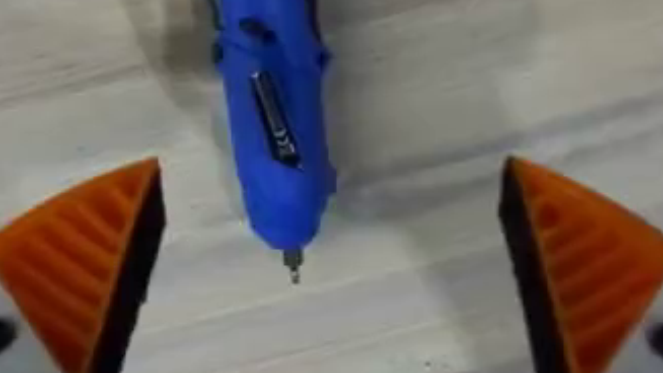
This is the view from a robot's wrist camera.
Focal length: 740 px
Q1. Range to the screwdriver at (260, 31) (cm)?
A1. 32.9 cm

Q2. Distance from camera: which is greater, the spot at (392, 313) or the spot at (361, 23)?
A2. the spot at (392, 313)

Q3. Please tell me the depth of the spot at (457, 252) as seen from the camera. (in cm)
A3. 43.1 cm

Q4. Please tell me the depth of the spot at (315, 226) as seen from the camera. (in cm)
A4. 37.2 cm

Q5. What's the length of the vector from the spot at (361, 23) to the screwdriver at (260, 31) (cm)?
A5. 6.6 cm

Q6. How far off is the spot at (457, 252) from the spot at (165, 173) (cm)?
A6. 17.1 cm

Q7. What's the distance to the spot at (165, 173) from the camera position (cm)?
A7. 39.0 cm

